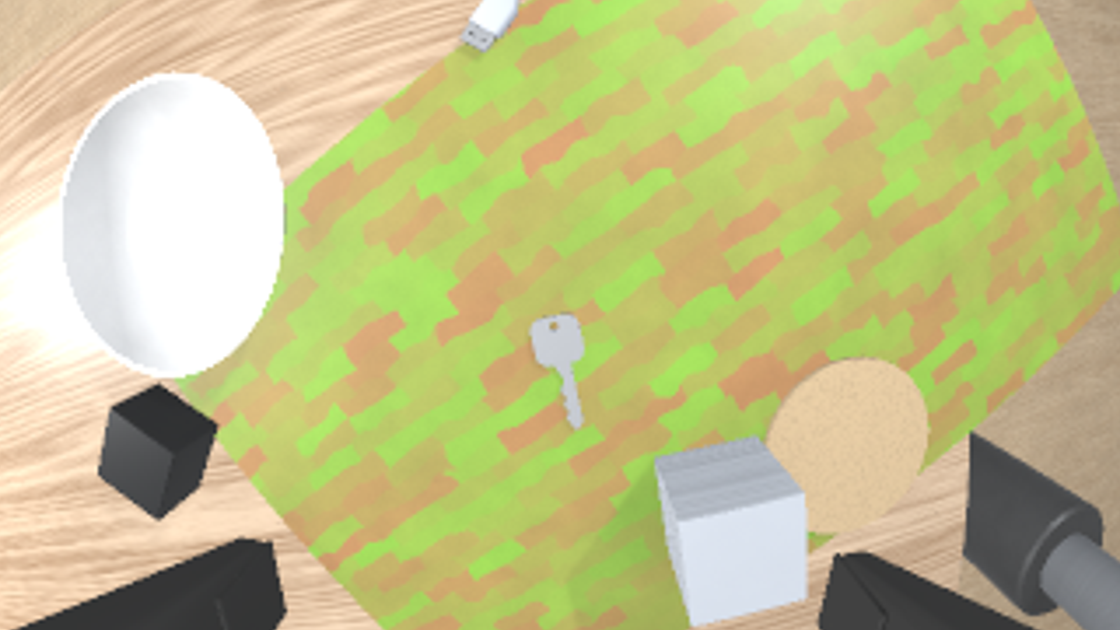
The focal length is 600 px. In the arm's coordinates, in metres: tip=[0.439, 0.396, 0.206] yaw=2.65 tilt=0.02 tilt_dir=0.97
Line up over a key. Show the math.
Key: at (561, 355)
Where the gripper would land: (558, 370)
Offset right in the picture: about 0.002 m
Offset up in the picture: about 0.007 m
Picture right, in the arm's axes = (cos(yaw), sin(yaw)) = (cos(2.65), sin(2.65)) = (-0.882, 0.472)
Picture up, in the arm's axes = (-sin(yaw), cos(yaw)) = (-0.472, -0.882)
Move = offset right * picture right + offset up * picture up = 0.002 * (-0.882, 0.472) + 0.007 * (-0.472, -0.882) = (-0.005, -0.005) m
Target = tip + move = (0.439, 0.396) + (-0.005, -0.005) = (0.434, 0.391) m
Distance to move = sqrt((-0.005)^2 + (-0.005)^2) = 0.007 m
Already lined up (within 0.02 m)? 0.007 < 0.02, so yes
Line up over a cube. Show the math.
Cube: at (155, 449)
Where the gripper would land: (558, 370)
Offset right in the picture: about -0.195 m
Offset up in the picture: about -0.034 m
Picture right, in the arm's axes = (cos(yaw), sin(yaw)) = (cos(2.65), sin(2.65)) = (-0.882, 0.472)
Picture up, in the arm's axes = (-sin(yaw), cos(yaw)) = (-0.472, -0.882)
Move = offset right * picture right + offset up * picture up = -0.195 * (-0.882, 0.472) + (-0.034) * (-0.472, -0.882) = (0.188, -0.062) m
Target = tip + move = (0.439, 0.396) + (0.188, -0.062) = (0.627, 0.334) m
Distance to move = sqrt(0.188^2 + (-0.062)^2) = 0.198 m
Already lined up (within 0.02 m)? 0.198 >= 0.02, so no
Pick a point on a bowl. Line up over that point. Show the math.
Bowl: at (173, 225)
Where the gripper would land: (558, 370)
Offset right in the picture: about -0.200 m
Offset up in the picture: about 0.072 m
Picture right, in the arm's axes = (cos(yaw), sin(yaw)) = (cos(2.65), sin(2.65)) = (-0.882, 0.472)
Picture up, in the arm's axes = (-sin(yaw), cos(yaw)) = (-0.472, -0.882)
Move = offset right * picture right + offset up * picture up = -0.200 * (-0.882, 0.472) + 0.072 * (-0.472, -0.882) = (0.142, -0.158) m
Target = tip + move = (0.439, 0.396) + (0.142, -0.158) = (0.581, 0.238) m
Distance to move = sqrt(0.142^2 + (-0.158)^2) = 0.212 m
Already lined up (within 0.02 m)? 0.212 >= 0.02, so no
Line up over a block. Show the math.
Block: at (733, 530)
Where the gripper would land: (558, 370)
Offset right in the picture: about 0.071 m
Offset up in the picture: about -0.048 m
Picture right, in the arm's axes = (cos(yaw), sin(yaw)) = (cos(2.65), sin(2.65)) = (-0.882, 0.472)
Picture up, in the arm's axes = (-sin(yaw), cos(yaw)) = (-0.472, -0.882)
Move = offset right * picture right + offset up * picture up = 0.071 * (-0.882, 0.472) + (-0.048) * (-0.472, -0.882) = (-0.040, 0.076) m
Target = tip + move = (0.439, 0.396) + (-0.040, 0.076) = (0.399, 0.472) m
Distance to move = sqrt((-0.040)^2 + 0.076^2) = 0.086 m
Already lined up (within 0.02 m)? 0.086 >= 0.02, so no
